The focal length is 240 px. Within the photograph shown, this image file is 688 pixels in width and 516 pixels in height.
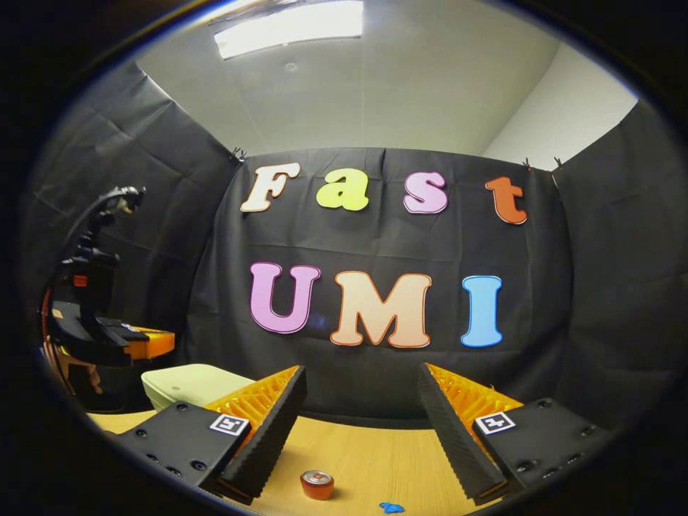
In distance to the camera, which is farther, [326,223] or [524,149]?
[524,149]

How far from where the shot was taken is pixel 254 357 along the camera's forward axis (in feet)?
2.668

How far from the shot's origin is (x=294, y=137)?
2256 mm

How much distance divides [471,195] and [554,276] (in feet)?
1.822

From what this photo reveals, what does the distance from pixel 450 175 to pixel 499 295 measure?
0.639m

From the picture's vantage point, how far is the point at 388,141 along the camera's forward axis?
235.7 cm

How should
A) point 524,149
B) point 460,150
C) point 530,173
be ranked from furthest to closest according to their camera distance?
point 460,150, point 524,149, point 530,173

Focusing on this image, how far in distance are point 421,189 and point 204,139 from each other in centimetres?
116.9

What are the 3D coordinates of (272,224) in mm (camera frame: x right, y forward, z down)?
(-309, 988, -170)

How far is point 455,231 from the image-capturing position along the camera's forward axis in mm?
856

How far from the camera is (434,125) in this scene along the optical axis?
2.003m

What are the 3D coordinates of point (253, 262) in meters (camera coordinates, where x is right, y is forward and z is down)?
(-0.381, 0.943, 0.014)

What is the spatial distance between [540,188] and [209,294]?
1.694 m

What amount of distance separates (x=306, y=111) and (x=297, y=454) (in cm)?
265.5

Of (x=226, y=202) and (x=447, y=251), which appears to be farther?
(x=226, y=202)

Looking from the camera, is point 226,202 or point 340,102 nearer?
point 226,202

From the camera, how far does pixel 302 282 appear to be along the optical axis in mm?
881

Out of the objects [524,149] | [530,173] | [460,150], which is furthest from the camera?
[460,150]

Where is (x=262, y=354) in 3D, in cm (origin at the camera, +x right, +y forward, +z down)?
(-32.6, 81.4, 41.7)

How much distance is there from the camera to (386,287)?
0.826 meters

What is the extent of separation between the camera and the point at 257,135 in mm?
2152

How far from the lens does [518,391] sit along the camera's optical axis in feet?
1.929

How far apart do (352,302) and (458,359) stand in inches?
17.88
